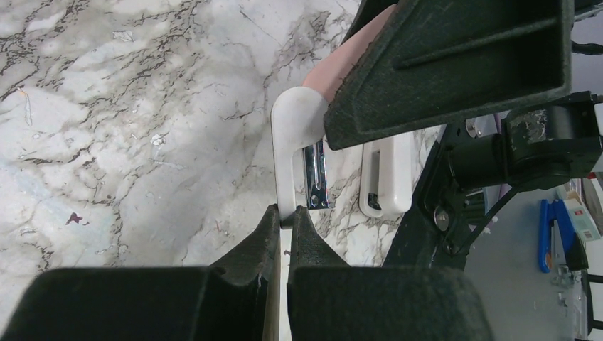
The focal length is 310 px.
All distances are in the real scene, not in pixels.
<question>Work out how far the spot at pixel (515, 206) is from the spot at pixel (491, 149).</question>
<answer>about 0.242 m</answer>
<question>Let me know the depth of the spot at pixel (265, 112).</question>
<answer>about 0.246 m</answer>
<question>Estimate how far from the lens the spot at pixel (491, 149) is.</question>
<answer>about 0.353 m</answer>
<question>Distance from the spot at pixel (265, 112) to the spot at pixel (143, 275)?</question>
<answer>about 0.222 m</answer>
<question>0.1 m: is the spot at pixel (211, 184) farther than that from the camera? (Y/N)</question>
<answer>Y</answer>
